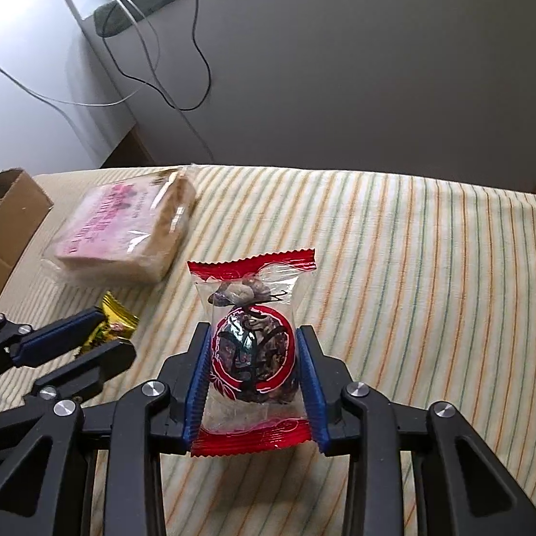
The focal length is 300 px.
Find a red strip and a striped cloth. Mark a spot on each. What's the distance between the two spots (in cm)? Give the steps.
Red strip: at (301, 259), depth ≈ 12.2 cm
Striped cloth: at (491, 302), depth ≈ 12.1 cm
Difference across the image ≈ 11.2 cm
Depth difference = 12.2 - 12.1 = 0.1 cm
Total distance = √(difference across the image² + depth difference²) = √(11.2² + 0.1²) = 11.2 cm
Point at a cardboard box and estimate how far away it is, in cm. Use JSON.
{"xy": [12, 189], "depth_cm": 24.8}
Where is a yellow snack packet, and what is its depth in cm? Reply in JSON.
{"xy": [119, 324], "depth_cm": 13.1}
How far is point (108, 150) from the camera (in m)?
0.606
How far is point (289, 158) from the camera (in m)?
0.618
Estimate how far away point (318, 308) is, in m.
0.154
